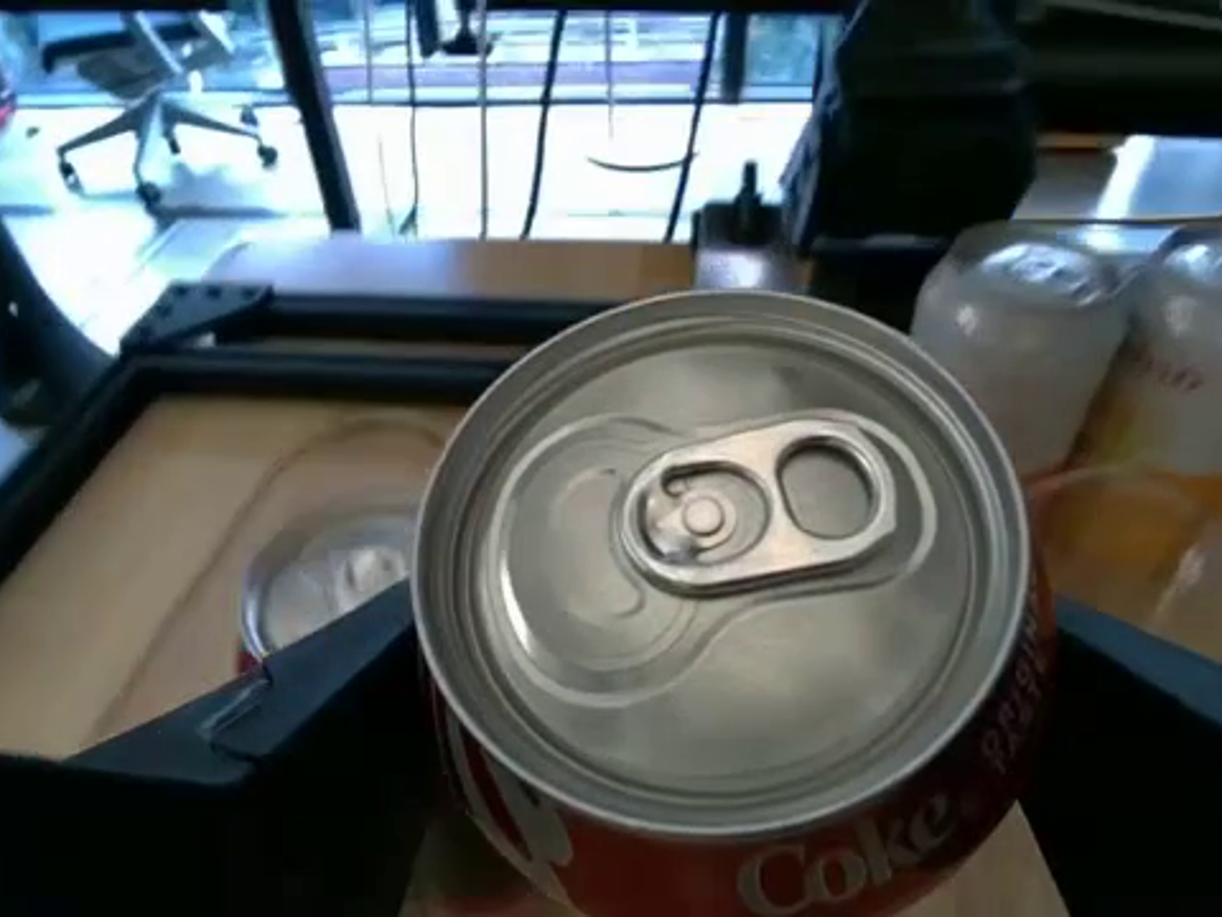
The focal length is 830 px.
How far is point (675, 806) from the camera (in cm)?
6.7
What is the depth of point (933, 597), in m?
0.07
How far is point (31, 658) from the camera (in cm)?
30.3
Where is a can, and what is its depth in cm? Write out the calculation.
Location: (1024, 306)
Edge pixels: (919, 299), (1097, 381)
Apparent span = √((1097 - 919)² + (381 - 299)²) = 196 px
Actual span ≈ 6.1 cm
Distance from the camera = focal length × actual span / apparent span = 830 × 6.1 / 196 = 25.8 cm
